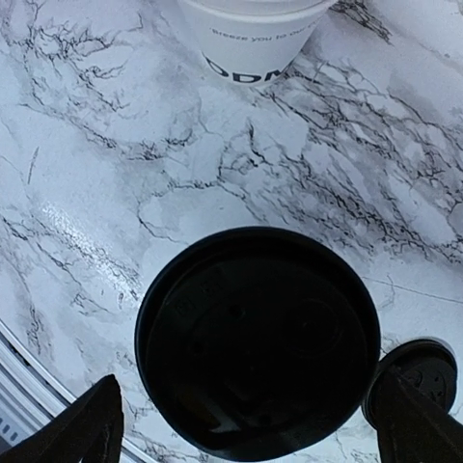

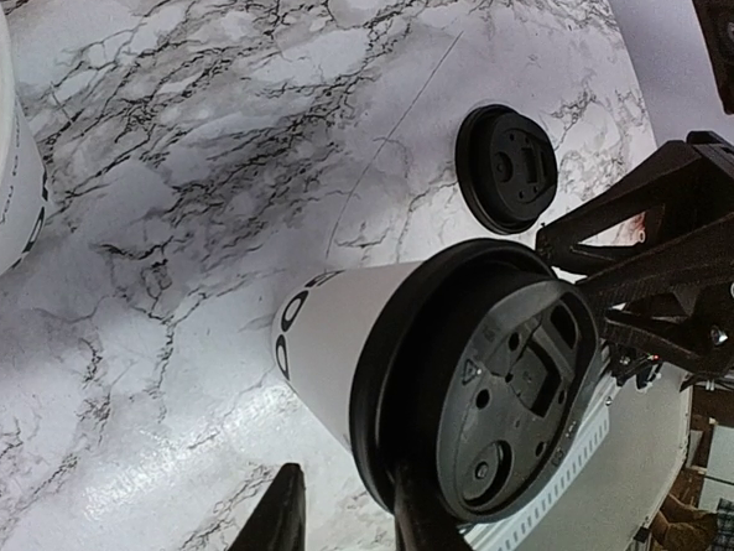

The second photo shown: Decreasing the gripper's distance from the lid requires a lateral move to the right.
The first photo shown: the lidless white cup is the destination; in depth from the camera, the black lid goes farther
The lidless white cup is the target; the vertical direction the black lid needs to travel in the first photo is up.
